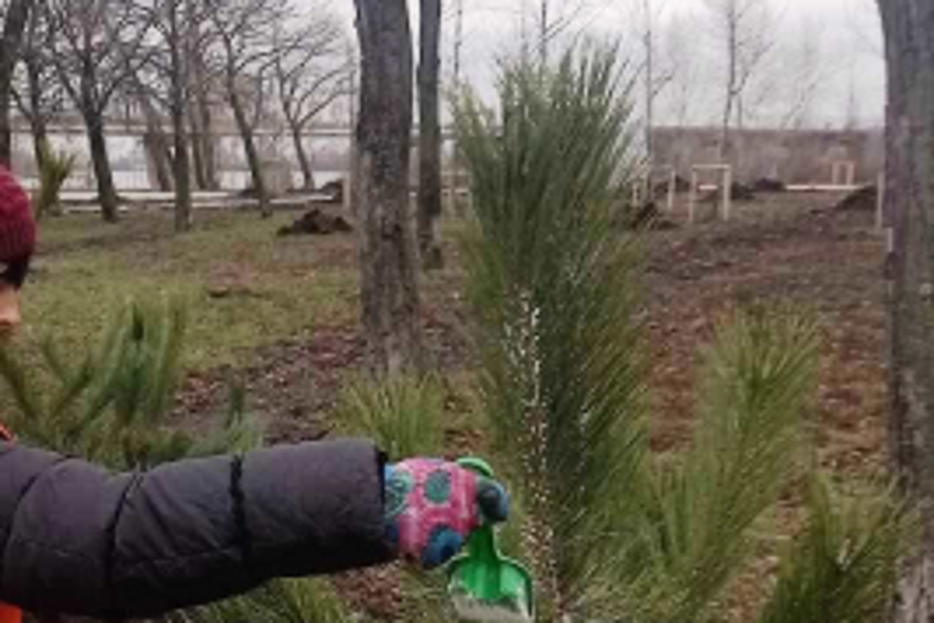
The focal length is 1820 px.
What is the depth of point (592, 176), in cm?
179.4
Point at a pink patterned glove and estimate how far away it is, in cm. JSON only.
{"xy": [439, 509], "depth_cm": 185.2}
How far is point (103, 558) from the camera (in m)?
1.935
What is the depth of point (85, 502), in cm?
195.6
